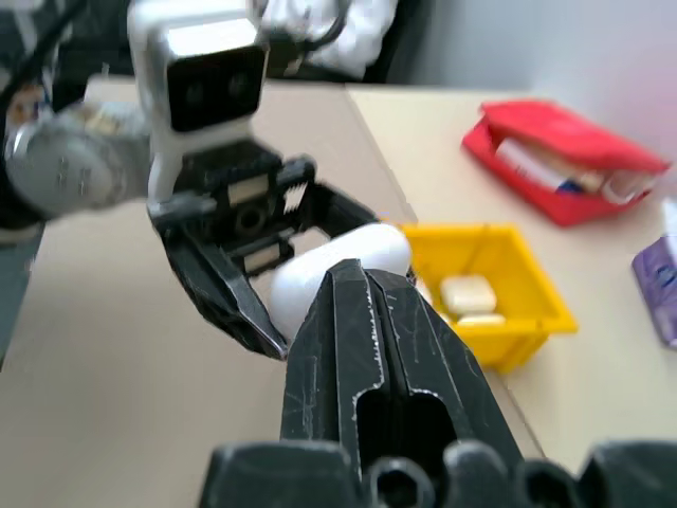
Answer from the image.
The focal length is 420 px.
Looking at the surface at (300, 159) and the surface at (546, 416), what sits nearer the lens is the surface at (300, 159).
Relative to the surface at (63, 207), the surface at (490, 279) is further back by 0.18 meters.
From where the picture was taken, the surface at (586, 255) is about 0.51 meters away.
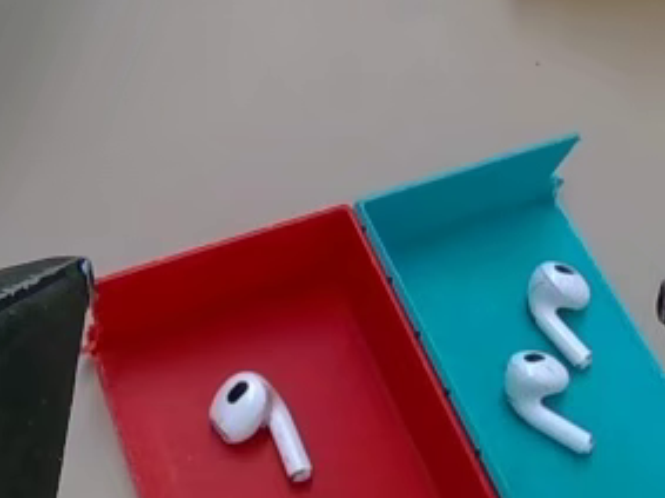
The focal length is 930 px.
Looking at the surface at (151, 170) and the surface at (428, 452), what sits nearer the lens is the surface at (428, 452).
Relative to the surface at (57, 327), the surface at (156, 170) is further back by 0.19 meters.
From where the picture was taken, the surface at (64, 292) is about 0.09 meters away.
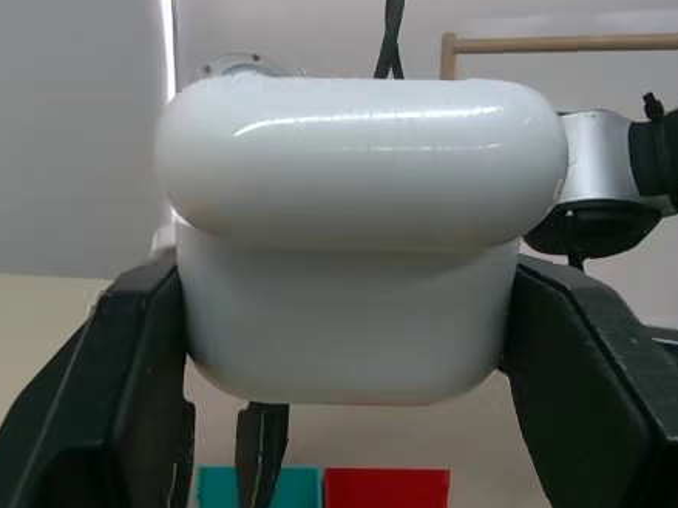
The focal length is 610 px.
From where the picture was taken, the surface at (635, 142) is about 0.31 meters away.
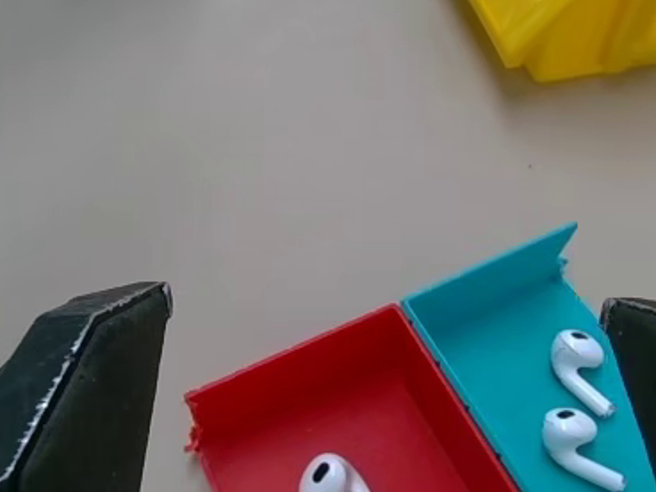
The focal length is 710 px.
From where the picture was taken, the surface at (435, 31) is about 0.35 meters away.
